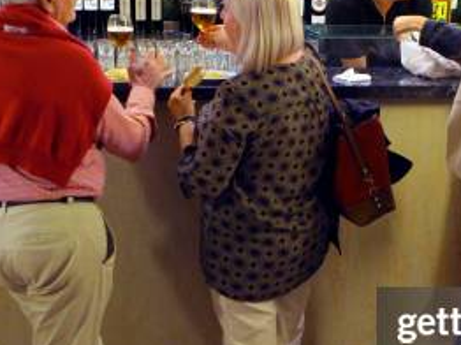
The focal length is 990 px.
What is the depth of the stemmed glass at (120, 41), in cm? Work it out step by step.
Endpoints: (118, 15), (117, 67)
Real size ≈ 15.6 cm
Size in the image = √((118 - 117)² + (67 - 15)²) = 52 px
Depth = focal length · real size / size in the image = 990 · 15.6 / 52 = 297.0 cm
